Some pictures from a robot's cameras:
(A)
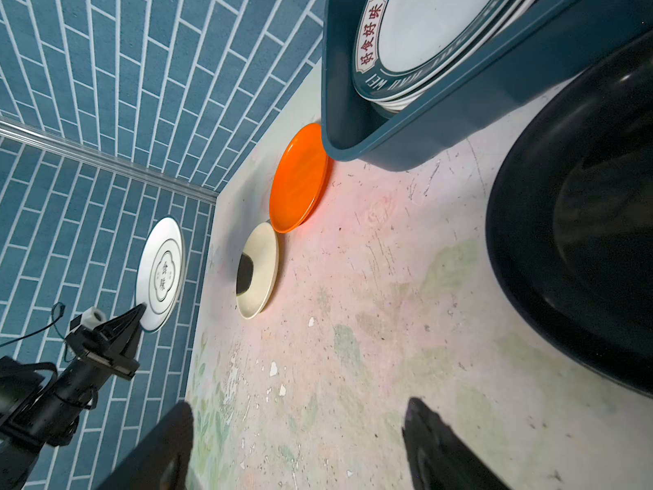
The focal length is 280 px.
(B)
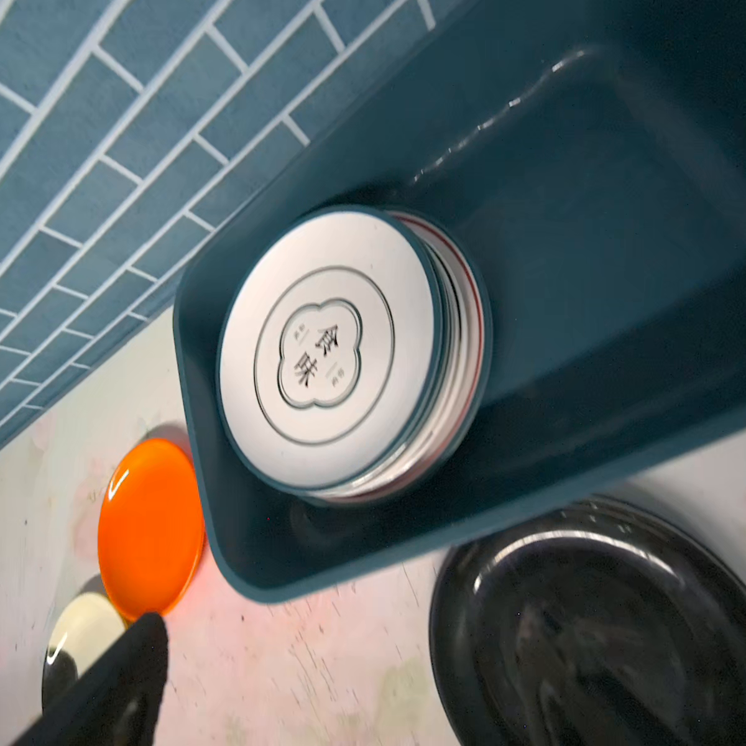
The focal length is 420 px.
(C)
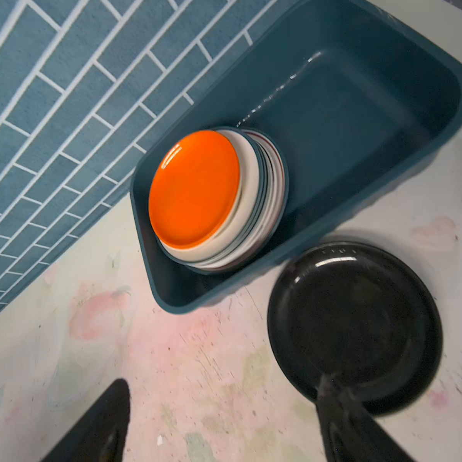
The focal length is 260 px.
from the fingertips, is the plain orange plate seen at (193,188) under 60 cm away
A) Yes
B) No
A) Yes
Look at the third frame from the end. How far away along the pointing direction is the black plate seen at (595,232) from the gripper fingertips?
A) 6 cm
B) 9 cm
A) 6 cm
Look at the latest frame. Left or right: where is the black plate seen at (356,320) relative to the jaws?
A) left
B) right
B) right
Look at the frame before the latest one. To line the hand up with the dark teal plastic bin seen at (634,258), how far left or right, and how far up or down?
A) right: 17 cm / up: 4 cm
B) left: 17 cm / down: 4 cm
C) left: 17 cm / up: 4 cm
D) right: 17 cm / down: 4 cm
A) right: 17 cm / up: 4 cm
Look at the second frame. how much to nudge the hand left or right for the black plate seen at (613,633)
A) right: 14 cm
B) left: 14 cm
A) right: 14 cm
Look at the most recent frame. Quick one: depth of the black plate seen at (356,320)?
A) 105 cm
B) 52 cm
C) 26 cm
C) 26 cm
